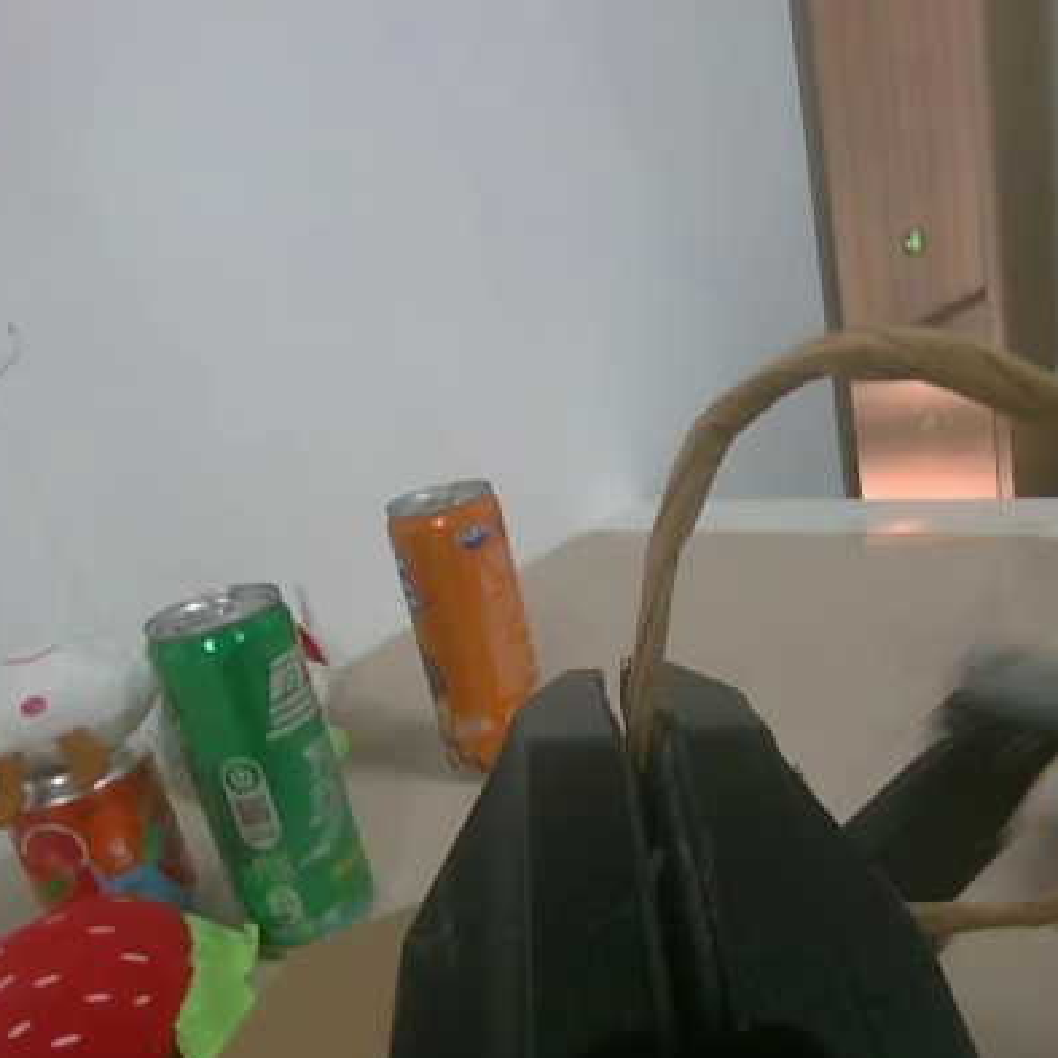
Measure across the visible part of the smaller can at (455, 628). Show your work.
Actual size ≈ 5.2 cm
Opposite edges: (418, 638), (522, 612)
Size in the image = √((522 - 418)² + (638 - 612)²) = 107 px
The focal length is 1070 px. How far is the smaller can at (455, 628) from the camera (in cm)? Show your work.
Depth = focal length × actual size / size in the image = 1070 × 5.2 / 107 = 52.0 cm
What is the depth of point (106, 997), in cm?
35.4
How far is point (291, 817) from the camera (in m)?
0.408
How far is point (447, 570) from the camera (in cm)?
50.2
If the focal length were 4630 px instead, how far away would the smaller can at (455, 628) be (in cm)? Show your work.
Depth = focal length × actual size / size in the image = 4630 × 5.2 / 107 = 225.0 cm
